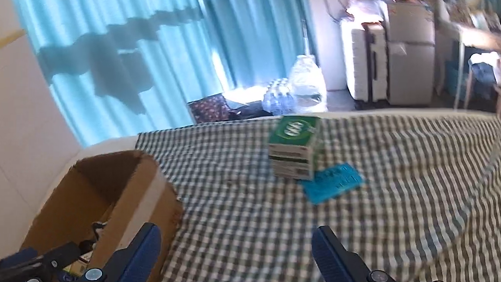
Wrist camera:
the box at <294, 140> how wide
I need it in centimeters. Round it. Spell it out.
Eight centimetres.

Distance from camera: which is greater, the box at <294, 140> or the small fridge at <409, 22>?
The small fridge.

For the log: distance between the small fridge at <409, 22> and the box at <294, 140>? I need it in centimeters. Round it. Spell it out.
One hundred fifty-nine centimetres.

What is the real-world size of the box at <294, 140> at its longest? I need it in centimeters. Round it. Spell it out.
Eleven centimetres.

